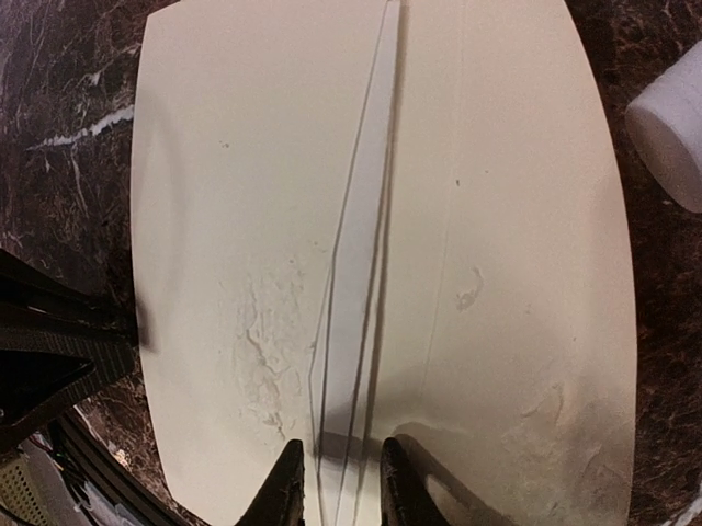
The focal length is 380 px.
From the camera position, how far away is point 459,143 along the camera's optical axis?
2.84 inches

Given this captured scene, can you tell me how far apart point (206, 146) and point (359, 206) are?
0.053 meters

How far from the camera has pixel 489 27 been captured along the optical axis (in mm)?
64

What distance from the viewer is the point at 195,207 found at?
4.29 inches

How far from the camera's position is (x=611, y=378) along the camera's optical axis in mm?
65

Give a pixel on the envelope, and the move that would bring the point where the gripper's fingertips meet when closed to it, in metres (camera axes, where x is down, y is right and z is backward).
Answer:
(219, 186), offset (-0.074, -0.035, -0.010)

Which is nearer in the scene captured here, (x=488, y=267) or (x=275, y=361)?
(x=488, y=267)

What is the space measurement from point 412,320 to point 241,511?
0.116m

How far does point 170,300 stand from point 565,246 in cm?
12.0

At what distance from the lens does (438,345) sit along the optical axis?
8.1cm

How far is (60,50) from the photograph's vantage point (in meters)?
0.148

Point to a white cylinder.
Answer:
[671,137]

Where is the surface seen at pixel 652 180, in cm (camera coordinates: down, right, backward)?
(-1.7, 6.3, -5.7)

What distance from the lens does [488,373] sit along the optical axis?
0.077 m

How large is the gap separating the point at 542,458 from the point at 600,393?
22mm

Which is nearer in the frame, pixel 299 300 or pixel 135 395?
pixel 299 300

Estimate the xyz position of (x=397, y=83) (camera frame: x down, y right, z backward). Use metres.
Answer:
(-0.039, 0.013, -0.075)

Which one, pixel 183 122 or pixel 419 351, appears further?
pixel 183 122

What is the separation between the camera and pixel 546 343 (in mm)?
71
